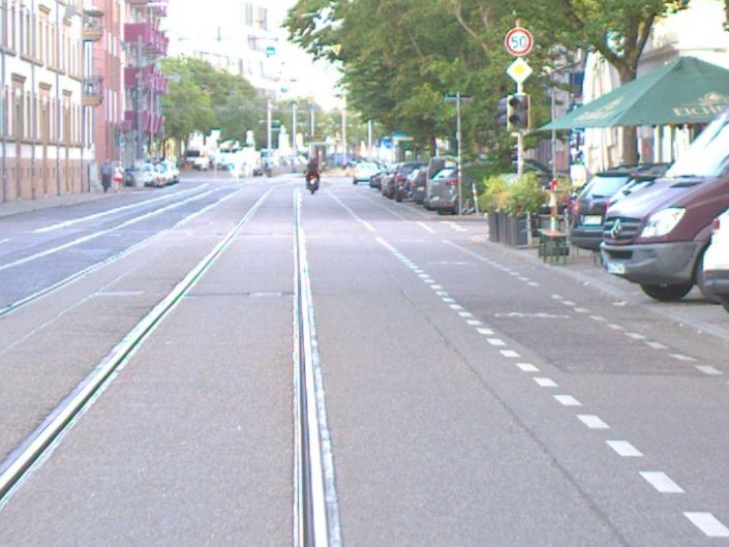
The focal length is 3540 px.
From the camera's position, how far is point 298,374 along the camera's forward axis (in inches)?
1005

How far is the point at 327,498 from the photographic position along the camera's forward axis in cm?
1641

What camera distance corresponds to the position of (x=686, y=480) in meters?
17.5

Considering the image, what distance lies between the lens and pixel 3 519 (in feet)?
49.9

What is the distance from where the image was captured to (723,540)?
48.2 feet

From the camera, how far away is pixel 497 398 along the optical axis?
2331cm
